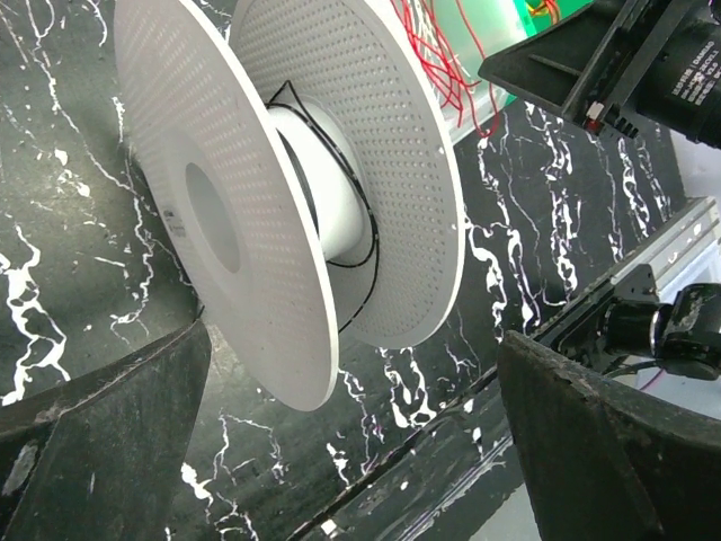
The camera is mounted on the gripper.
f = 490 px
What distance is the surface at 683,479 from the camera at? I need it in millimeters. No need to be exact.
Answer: 63
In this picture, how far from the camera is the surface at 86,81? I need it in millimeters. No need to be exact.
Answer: 287
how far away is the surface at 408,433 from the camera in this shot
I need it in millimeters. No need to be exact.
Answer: 419
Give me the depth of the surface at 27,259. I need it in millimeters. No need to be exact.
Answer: 273
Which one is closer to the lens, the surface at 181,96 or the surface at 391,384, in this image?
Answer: surface at 181,96
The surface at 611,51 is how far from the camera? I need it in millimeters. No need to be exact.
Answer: 266
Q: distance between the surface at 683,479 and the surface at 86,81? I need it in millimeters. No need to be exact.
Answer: 335
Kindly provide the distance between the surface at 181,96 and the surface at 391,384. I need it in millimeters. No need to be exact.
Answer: 292
